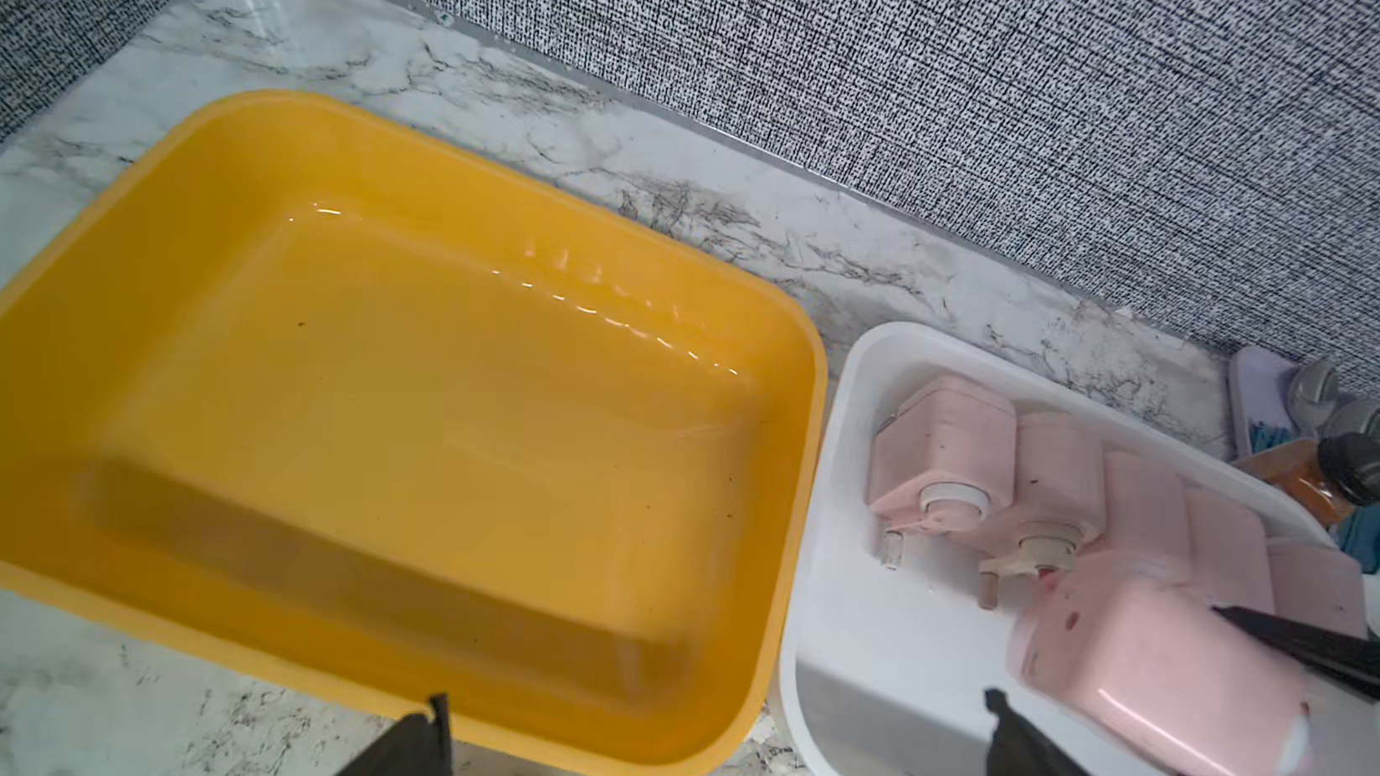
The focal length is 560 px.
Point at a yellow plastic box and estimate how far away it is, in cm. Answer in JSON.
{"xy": [402, 433], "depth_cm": 30.9}
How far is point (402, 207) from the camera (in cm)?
34.5
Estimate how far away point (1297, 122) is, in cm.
41.2
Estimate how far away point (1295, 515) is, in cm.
34.1
